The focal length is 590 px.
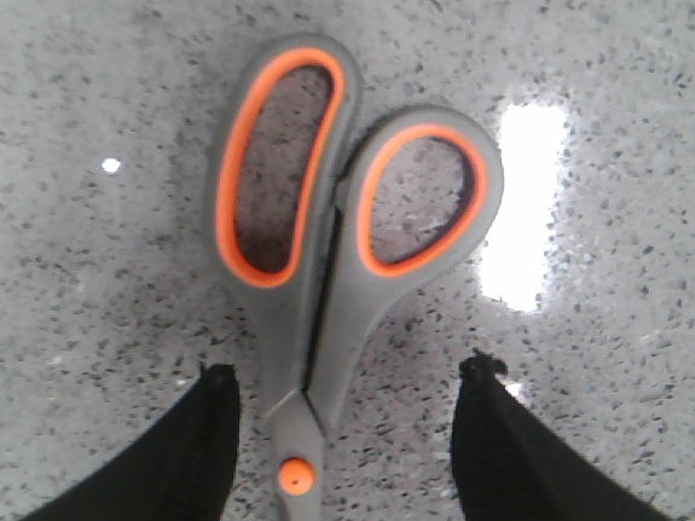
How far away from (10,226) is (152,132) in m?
0.052

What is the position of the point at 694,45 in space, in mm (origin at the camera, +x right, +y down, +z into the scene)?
(93, -58, 159)

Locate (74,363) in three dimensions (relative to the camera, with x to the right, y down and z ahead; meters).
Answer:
(-0.082, 0.031, 0.182)

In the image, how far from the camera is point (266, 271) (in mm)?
173

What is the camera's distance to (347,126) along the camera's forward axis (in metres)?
0.157

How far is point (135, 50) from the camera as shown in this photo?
0.558 ft

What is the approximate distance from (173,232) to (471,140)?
0.089 meters

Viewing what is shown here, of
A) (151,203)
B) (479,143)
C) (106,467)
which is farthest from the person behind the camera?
(151,203)

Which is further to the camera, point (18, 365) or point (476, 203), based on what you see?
point (18, 365)

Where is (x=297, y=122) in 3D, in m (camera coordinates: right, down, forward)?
(-0.014, -0.040, 0.170)

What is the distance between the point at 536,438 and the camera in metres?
0.088

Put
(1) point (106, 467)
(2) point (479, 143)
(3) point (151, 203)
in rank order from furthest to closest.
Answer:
(3) point (151, 203), (2) point (479, 143), (1) point (106, 467)

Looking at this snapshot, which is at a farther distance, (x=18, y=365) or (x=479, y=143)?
(x=18, y=365)

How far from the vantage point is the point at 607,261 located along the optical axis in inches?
6.57

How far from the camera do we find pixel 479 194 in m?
0.156

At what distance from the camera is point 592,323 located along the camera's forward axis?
0.169 metres

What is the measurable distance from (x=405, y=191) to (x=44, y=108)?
0.353 ft

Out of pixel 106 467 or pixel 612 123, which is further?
pixel 612 123

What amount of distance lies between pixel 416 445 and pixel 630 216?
0.089 meters

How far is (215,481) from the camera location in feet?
0.321

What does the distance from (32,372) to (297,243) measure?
9.2 cm

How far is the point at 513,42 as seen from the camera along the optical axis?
0.162m

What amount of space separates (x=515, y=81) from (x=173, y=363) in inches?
5.03
